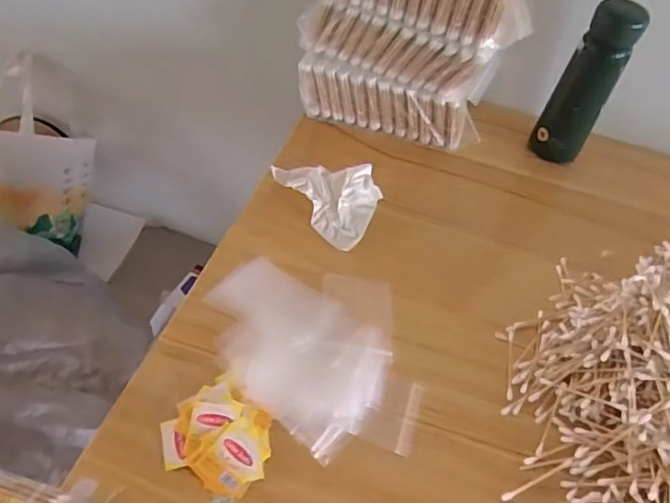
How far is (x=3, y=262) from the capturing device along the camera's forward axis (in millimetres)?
1150

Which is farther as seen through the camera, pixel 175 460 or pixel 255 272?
pixel 255 272

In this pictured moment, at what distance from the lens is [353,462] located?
476 mm

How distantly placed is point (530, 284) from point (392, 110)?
0.29 meters

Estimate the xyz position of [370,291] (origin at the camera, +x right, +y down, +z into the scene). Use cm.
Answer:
(3.7, 4.2, 59.2)

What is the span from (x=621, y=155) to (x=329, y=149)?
41.1cm

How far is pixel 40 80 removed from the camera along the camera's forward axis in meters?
1.30

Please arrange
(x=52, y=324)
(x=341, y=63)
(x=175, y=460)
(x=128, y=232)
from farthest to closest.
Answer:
(x=128, y=232) → (x=52, y=324) → (x=341, y=63) → (x=175, y=460)

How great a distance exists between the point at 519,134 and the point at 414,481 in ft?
1.74

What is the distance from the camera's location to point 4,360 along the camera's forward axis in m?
1.01

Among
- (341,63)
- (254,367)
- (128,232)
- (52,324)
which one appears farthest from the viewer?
(128,232)

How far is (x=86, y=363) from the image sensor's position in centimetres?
110.7

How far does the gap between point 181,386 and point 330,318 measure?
0.15 meters

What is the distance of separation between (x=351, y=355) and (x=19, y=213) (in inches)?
48.17

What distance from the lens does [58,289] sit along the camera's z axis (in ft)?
3.85

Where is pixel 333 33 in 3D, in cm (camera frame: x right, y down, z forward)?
(-0.2, -27.6, 71.9)

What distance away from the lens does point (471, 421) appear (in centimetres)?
51.1

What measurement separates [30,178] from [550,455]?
4.399 ft

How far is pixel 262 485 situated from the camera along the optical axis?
1.497ft

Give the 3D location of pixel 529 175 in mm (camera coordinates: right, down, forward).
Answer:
(261, -102, 760)

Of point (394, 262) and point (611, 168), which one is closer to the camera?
point (394, 262)

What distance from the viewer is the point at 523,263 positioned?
654mm

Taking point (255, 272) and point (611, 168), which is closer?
point (255, 272)
